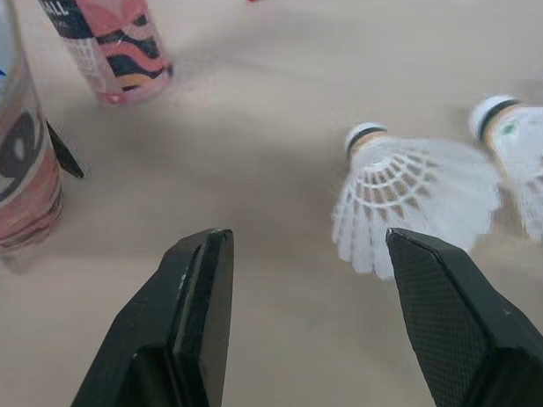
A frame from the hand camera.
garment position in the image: Garment not visible
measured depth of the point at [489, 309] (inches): 2.4
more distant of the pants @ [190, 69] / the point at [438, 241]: Not in frame
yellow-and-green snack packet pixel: Not visible
